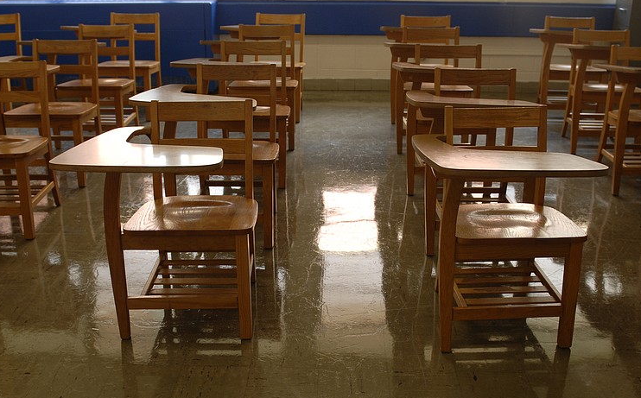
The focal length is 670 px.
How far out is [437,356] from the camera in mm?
2333

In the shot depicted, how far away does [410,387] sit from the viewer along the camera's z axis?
2147mm

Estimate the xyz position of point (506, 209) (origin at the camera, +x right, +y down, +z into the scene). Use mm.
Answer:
(713, 40, 2569)

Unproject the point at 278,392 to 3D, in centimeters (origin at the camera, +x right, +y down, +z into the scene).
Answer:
(-13, 61, 212)

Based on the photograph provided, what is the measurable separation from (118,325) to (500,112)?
1646 millimetres

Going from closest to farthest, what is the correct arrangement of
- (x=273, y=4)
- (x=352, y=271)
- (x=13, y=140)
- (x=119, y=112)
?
1. (x=352, y=271)
2. (x=13, y=140)
3. (x=119, y=112)
4. (x=273, y=4)

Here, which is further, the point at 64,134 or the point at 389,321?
the point at 64,134

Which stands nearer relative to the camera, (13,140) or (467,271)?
(467,271)

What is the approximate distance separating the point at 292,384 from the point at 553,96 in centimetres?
675

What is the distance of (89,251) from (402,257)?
1529 millimetres

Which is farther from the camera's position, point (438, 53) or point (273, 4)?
point (273, 4)

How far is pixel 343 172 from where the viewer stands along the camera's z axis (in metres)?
4.76

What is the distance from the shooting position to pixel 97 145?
2.35m

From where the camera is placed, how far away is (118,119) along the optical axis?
17.5 feet

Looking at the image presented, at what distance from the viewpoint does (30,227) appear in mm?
3440

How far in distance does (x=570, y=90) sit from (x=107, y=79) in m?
3.94

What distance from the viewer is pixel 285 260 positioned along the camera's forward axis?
10.5 feet

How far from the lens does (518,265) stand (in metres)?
2.98

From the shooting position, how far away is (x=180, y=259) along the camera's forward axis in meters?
3.10

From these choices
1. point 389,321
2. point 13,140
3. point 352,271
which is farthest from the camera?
point 13,140

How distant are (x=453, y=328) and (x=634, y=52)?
9.98 ft

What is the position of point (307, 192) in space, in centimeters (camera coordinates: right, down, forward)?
(-8, -4, 425)

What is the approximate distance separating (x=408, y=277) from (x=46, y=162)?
2.39m
